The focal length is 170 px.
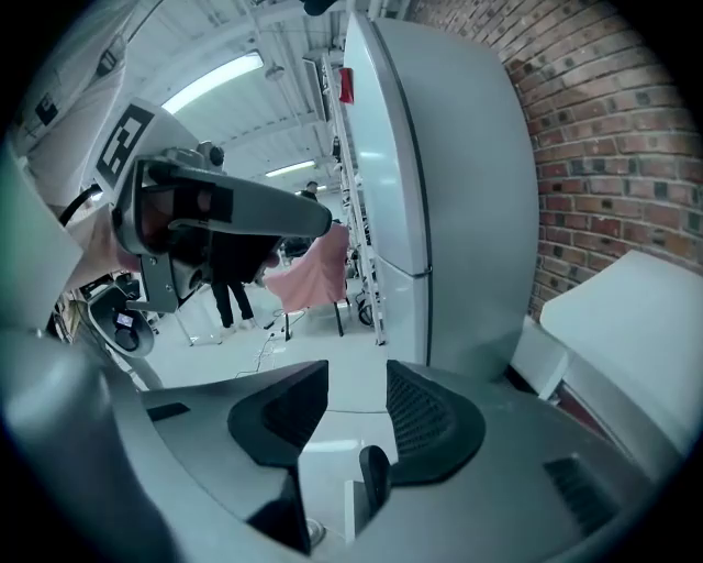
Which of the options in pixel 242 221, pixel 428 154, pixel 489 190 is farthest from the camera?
pixel 489 190

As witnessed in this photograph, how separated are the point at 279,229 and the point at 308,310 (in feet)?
6.02

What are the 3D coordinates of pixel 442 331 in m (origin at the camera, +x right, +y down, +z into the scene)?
(0.282, 0.159, 0.485)

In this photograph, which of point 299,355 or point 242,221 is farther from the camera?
point 299,355

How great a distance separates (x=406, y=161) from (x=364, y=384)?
103.4 cm

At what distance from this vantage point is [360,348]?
1.17 meters

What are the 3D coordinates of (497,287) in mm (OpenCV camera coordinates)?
(483, 19, 460)

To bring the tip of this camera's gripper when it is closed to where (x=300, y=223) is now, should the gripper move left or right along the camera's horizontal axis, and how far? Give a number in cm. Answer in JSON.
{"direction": "left", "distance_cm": 2.8}

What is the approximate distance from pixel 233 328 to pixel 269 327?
50.9cm

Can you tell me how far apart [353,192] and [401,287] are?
0.61 m

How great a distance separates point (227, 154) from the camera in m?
2.21

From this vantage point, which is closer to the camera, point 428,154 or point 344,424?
point 428,154

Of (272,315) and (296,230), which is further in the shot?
(272,315)

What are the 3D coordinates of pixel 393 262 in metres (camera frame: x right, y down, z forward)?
(0.131, -0.064, 0.533)

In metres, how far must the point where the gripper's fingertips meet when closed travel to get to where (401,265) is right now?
0.40

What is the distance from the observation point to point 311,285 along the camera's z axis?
46.85 inches

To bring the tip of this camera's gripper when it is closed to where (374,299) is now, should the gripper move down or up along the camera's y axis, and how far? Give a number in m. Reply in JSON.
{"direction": "down", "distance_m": 0.061}

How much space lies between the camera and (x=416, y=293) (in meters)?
0.42

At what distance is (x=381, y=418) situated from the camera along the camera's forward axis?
669mm

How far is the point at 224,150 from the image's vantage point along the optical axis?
2091 mm

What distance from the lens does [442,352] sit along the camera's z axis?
0.52 metres

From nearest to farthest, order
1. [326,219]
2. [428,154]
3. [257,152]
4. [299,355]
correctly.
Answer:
1. [326,219]
2. [428,154]
3. [299,355]
4. [257,152]

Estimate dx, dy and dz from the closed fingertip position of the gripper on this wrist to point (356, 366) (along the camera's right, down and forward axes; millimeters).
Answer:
(25, 497, 907)

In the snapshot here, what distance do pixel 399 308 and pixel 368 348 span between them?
697mm

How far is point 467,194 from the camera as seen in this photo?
357 mm

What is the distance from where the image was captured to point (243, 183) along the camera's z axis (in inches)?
3.08

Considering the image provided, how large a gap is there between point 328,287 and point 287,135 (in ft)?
10.71
